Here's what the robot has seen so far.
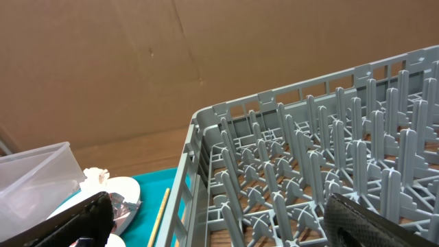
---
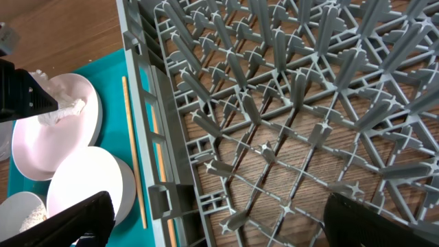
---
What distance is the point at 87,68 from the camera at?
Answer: 40.3 centimeters
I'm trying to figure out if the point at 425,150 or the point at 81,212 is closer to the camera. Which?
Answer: the point at 81,212
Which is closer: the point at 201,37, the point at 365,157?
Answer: the point at 365,157
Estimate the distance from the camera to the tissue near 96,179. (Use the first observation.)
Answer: 45.3 centimeters
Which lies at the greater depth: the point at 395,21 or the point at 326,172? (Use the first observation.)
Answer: the point at 395,21
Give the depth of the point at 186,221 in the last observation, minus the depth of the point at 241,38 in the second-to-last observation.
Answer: -31.1 centimeters
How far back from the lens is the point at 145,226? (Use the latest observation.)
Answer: 29.9 centimeters
